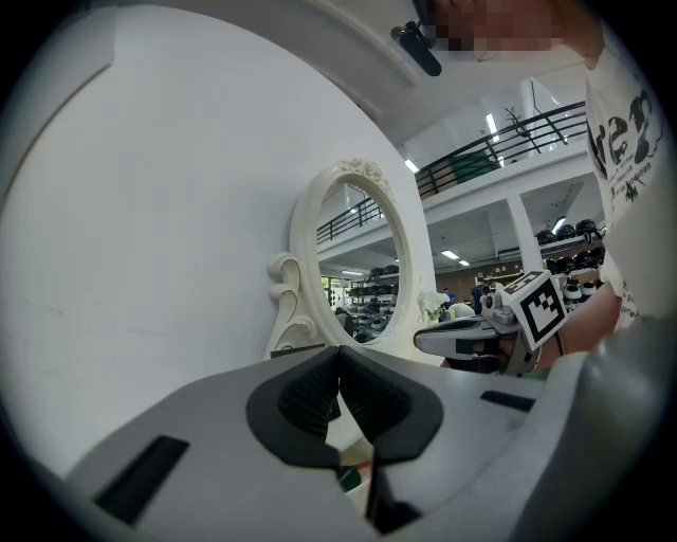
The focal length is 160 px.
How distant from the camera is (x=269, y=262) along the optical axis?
35.0 cm

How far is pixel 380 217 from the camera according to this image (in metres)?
0.67

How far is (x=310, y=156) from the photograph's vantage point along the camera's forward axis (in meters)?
0.47

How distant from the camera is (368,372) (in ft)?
0.25

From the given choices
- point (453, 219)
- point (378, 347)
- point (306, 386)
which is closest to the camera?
point (306, 386)

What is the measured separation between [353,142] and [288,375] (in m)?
0.91

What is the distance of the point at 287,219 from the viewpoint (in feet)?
1.29

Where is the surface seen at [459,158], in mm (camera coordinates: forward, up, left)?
(2378, 2260, -2452)

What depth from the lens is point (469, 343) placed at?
14.7cm

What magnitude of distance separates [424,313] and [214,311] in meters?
0.80

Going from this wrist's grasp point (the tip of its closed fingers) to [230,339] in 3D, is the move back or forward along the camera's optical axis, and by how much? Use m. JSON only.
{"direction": "forward", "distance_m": 0.162}

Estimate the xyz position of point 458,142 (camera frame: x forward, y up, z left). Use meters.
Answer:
(3.041, 3.483, -3.279)

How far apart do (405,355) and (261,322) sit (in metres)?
0.55

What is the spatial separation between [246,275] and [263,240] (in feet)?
0.29

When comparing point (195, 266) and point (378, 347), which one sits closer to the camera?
point (195, 266)

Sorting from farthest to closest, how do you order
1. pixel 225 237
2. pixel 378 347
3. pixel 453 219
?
pixel 453 219
pixel 378 347
pixel 225 237

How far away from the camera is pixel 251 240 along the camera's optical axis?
0.33 meters

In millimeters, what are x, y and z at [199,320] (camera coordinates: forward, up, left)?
(244, -97, 267)

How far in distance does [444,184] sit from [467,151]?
3.318ft

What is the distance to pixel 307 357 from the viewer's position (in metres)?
0.09

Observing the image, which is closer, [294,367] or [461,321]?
[294,367]

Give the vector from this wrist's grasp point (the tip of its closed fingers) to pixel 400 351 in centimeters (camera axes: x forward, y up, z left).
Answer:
(43.9, -26.0, -22.9)

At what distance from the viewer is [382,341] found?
497 mm

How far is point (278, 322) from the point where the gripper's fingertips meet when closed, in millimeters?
249

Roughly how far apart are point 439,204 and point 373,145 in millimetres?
2465

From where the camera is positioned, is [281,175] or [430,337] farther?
[281,175]

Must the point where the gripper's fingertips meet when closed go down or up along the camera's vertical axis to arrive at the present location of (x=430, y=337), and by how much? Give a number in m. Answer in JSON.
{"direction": "down", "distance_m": 0.032}
